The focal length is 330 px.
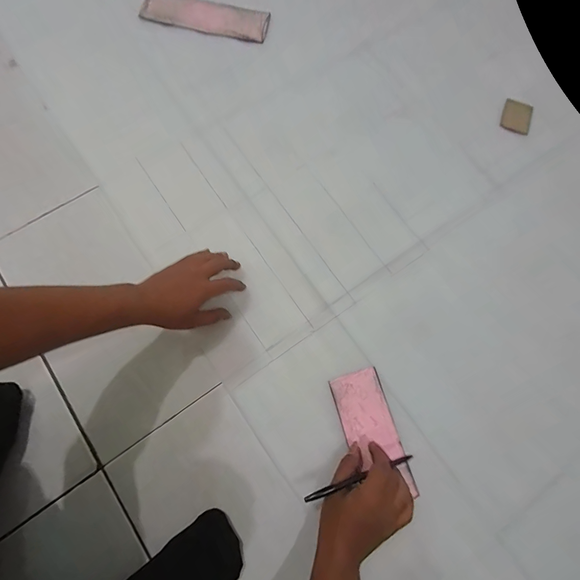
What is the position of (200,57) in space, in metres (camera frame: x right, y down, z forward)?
(-0.179, -0.464, 0.657)

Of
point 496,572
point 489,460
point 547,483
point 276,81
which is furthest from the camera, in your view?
point 276,81

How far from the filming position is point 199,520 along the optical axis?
44.3 cm

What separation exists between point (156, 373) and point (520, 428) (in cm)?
61.2

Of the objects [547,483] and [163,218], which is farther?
[163,218]

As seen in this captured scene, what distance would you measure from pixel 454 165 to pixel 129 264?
65.8 centimetres

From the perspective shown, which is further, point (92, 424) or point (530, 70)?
point (530, 70)

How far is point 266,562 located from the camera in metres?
0.44

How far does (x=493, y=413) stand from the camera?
609mm

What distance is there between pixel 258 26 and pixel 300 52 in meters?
0.11

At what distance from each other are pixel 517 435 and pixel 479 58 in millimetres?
731

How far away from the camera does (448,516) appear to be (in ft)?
1.68

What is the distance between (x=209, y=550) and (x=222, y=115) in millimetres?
701

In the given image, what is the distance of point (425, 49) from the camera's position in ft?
2.18

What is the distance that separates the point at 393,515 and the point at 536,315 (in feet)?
1.67

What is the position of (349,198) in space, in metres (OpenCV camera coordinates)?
(0.107, -0.164, 0.591)

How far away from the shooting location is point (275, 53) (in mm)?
659

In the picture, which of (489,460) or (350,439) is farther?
(489,460)

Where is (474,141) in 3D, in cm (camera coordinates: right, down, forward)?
(35.7, -28.8, 63.7)

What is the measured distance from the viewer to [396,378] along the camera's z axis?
74.7 cm

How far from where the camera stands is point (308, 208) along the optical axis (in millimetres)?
579

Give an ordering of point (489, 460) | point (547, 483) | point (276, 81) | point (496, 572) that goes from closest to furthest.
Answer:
point (496, 572) < point (547, 483) < point (489, 460) < point (276, 81)

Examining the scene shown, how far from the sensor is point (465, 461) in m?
0.57
